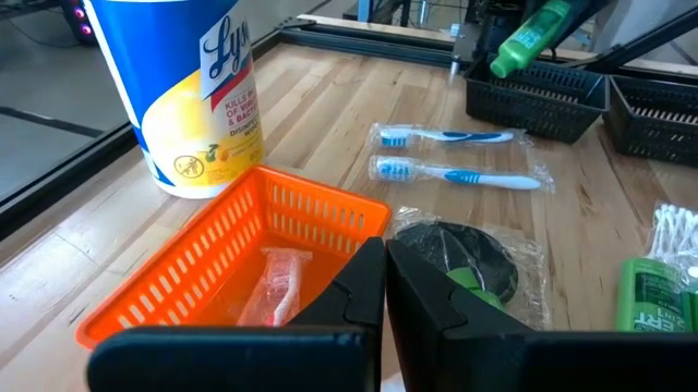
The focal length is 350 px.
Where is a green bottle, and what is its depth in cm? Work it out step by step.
Location: (529, 39)
Endpoints: (520, 27), (542, 50)
Size in pixels = sqrt((542 - 520)^2 + (50 - 27)^2) = 32 px
Physical size ≈ 3.4 cm
Distance = focal length * physical size / size in pixels = 350 * 3.4 / 32 = 37.2 cm
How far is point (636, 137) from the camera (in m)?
0.380
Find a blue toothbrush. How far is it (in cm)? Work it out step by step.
Location: (398, 169)
Endpoints: (371, 167), (532, 178)
Size in pixels = sqrt((532 - 371)^2 + (178 - 167)^2) = 161 px
Physical size ≈ 16.0 cm
Distance = focal length * physical size / size in pixels = 350 * 16.0 / 161 = 34.8 cm
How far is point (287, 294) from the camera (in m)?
0.215
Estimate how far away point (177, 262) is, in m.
0.213
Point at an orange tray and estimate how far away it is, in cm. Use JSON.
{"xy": [277, 210], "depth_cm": 27.5}
